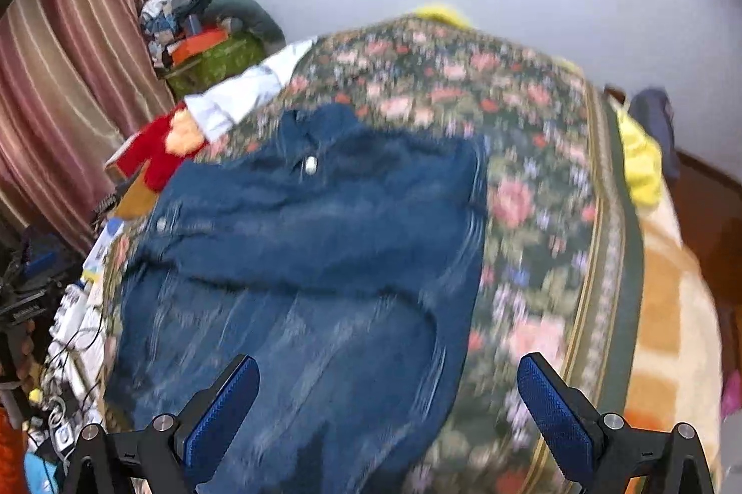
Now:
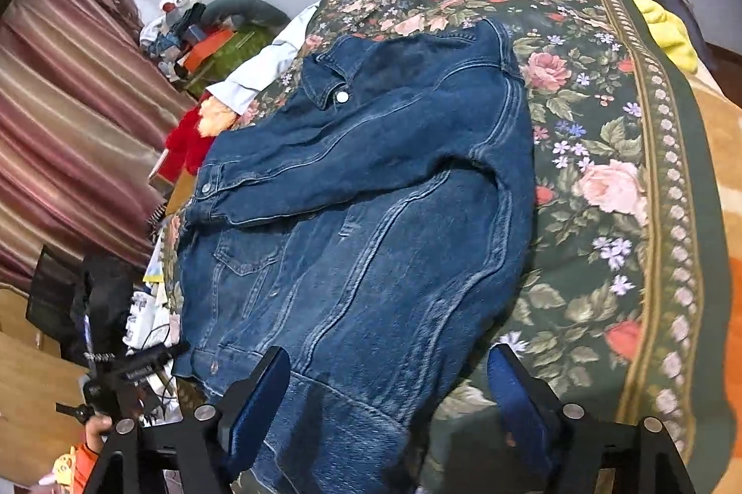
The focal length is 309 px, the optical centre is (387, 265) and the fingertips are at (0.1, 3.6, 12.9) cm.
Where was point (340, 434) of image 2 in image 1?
out of view
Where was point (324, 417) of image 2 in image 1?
out of view
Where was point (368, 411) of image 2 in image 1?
out of view
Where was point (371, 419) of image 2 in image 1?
out of view
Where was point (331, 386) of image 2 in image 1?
[281, 490]
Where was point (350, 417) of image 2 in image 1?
out of view
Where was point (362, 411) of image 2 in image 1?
out of view
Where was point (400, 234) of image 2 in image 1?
[344, 361]
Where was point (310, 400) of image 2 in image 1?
out of view
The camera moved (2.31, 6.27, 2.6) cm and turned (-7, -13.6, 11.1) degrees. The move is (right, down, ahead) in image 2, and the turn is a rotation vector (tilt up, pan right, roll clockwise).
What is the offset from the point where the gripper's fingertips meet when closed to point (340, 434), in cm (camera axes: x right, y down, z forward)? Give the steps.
Match in image 1: out of view, so can't triangulate
Depth: about 11.6 cm
Right of the camera: about -2.0 cm
Down from the camera: about 7.2 cm
Offset = (right, down, depth) - fingertips = (-2.0, 7.2, 11.6) - (0.1, 3.6, 12.9) = (-2.1, 3.6, -1.3) cm
Between the fingers? no
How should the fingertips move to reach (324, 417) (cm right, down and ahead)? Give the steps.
Match in image 1: out of view, so can't triangulate
Depth: about 12.6 cm
Right of the camera: about -2.8 cm
Down from the camera: about 6.9 cm
Offset = (right, down, depth) - fingertips = (-2.8, 6.9, 12.6) - (0.1, 3.6, 12.9) = (-2.9, 3.3, -0.3) cm
Between the fingers? no
